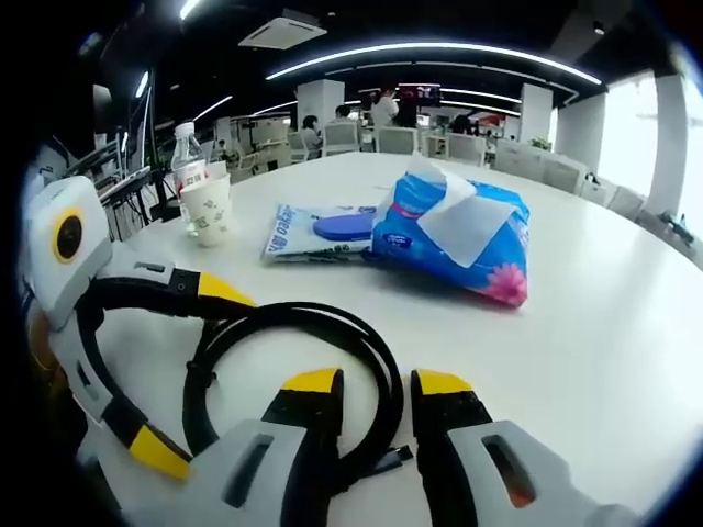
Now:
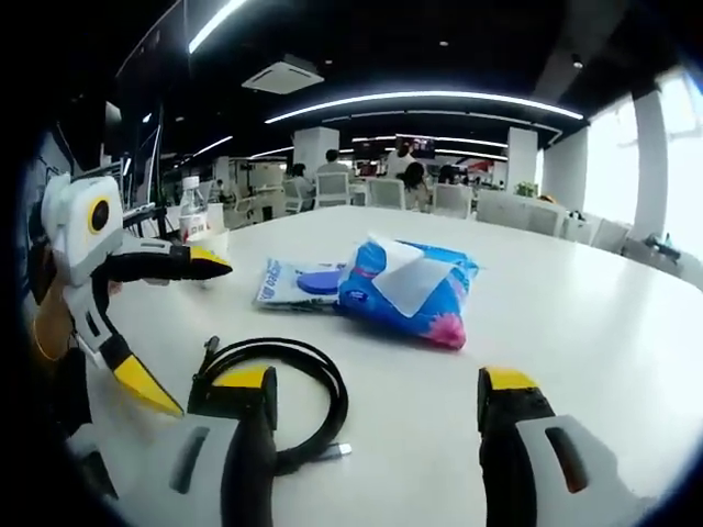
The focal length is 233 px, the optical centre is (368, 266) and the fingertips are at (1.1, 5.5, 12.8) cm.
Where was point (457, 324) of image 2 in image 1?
[519, 278]
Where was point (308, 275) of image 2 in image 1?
[326, 219]
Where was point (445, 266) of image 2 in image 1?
[504, 207]
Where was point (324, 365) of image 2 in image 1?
[366, 337]
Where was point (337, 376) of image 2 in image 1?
[386, 354]
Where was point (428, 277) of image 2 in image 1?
[487, 219]
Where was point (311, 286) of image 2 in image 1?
[331, 231]
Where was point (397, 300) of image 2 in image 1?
[449, 246]
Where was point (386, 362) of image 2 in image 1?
[433, 323]
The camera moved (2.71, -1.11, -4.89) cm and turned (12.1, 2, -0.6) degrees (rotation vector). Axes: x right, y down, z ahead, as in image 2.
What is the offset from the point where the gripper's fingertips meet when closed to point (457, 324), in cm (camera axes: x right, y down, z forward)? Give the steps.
Match in image 1: (519, 278)
Lens distortion: too large to triangulate
Depth by eye ≈ 19.8 cm
Right of the camera ≈ 8.1 cm
Down from the camera ≈ 5.3 cm
From the fingertips = (right, down, depth) − fingertips = (8.1, 5.3, 19.8) − (1.1, 5.5, 12.8) = (7.0, -0.2, 7.0) cm
Would closing now pinch that exact spot? no
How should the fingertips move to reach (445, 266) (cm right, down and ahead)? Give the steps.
Match in image 1: (504, 207)
Lens distortion: too large to triangulate
Depth by eye ≈ 21.4 cm
Right of the camera ≈ 7.3 cm
Down from the camera ≈ 0.0 cm
From the fingertips = (right, down, depth) − fingertips = (7.3, 0.0, 21.4) − (1.1, 5.5, 12.8) = (6.2, -5.5, 8.6) cm
Would closing now pinch that exact spot? no
